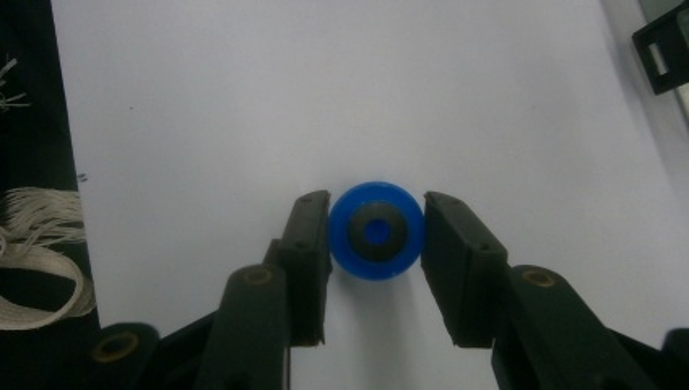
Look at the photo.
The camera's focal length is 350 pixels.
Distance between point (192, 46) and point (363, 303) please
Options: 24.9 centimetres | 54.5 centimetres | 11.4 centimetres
11.4 centimetres
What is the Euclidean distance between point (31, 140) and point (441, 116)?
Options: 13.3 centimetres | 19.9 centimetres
19.9 centimetres
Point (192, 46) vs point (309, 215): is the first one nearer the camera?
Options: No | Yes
No
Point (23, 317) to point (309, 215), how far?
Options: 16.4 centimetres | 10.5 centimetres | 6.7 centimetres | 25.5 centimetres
16.4 centimetres
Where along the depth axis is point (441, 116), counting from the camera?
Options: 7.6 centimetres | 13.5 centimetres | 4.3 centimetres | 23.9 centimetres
13.5 centimetres
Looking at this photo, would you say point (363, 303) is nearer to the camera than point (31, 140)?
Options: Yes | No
Yes
